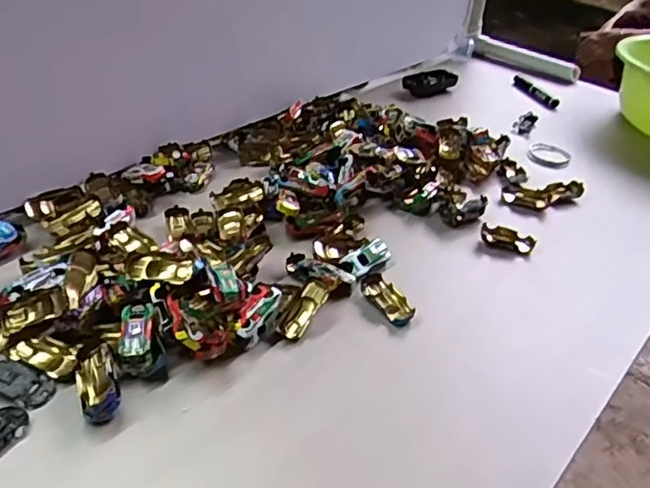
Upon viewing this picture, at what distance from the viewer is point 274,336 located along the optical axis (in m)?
0.54

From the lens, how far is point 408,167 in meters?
0.74

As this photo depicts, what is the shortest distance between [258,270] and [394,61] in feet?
2.55

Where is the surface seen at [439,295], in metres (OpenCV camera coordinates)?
(0.118, 0.053, 0.600)

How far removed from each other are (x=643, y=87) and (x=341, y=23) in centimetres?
61.7

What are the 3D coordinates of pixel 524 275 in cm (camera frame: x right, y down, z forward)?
(22.5, 3.6, 65.6)

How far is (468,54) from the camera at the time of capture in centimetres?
117.1

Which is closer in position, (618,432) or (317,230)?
(317,230)

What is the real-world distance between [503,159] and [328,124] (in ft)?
0.83

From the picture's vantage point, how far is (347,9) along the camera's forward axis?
4.010 ft

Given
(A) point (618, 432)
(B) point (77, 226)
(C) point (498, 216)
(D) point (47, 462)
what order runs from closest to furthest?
(D) point (47, 462) < (B) point (77, 226) < (C) point (498, 216) < (A) point (618, 432)

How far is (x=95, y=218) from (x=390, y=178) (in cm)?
34.1

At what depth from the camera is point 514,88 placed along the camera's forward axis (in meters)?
1.04

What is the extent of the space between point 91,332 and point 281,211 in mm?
251

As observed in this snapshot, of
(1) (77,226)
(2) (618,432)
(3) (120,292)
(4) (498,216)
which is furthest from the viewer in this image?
(2) (618,432)

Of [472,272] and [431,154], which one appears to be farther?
[431,154]

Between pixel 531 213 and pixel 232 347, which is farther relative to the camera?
pixel 531 213

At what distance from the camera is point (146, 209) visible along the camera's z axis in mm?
685

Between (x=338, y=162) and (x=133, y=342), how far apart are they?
1.191ft

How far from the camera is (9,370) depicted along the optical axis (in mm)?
467

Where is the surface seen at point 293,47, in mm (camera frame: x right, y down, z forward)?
(-69, -427, 1266)

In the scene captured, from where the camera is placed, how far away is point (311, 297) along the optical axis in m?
0.56

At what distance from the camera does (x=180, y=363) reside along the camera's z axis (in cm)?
51.0
